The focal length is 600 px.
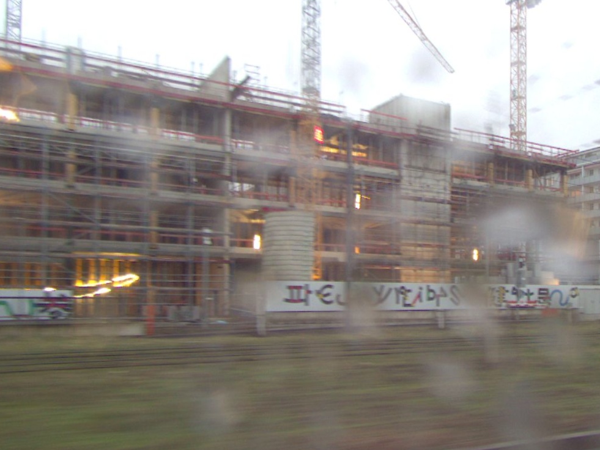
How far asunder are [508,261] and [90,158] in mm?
34929

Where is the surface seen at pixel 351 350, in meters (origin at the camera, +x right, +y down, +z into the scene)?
(1.54, 3.55, 17.57)

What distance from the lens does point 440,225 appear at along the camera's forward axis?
56249 millimetres

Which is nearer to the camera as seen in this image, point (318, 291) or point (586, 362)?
point (586, 362)

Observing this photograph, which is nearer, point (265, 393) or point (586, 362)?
point (265, 393)

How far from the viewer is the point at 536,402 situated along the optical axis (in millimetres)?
7343

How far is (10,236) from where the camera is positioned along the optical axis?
41641 mm

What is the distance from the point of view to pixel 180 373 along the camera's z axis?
1254 cm

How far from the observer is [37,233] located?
1844 inches

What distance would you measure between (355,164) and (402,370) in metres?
41.7

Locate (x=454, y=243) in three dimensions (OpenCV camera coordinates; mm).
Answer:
(14355, 1599, 54580)

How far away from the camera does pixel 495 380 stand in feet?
31.9

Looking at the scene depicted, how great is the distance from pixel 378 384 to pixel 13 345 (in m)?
15.9

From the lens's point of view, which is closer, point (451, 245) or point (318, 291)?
point (318, 291)

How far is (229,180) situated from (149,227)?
39.5 feet

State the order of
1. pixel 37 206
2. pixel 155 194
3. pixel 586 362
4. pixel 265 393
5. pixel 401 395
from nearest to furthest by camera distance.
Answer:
1. pixel 401 395
2. pixel 265 393
3. pixel 586 362
4. pixel 37 206
5. pixel 155 194

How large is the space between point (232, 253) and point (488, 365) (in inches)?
1460

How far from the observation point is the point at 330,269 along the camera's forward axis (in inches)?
2237

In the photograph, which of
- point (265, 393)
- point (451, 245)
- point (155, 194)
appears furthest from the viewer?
point (451, 245)

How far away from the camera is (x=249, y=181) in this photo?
58528 mm

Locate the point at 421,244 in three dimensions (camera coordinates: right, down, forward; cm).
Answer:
(1127, 174, 5507)

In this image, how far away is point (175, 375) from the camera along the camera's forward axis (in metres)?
12.2

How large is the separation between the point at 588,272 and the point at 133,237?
52.6 m
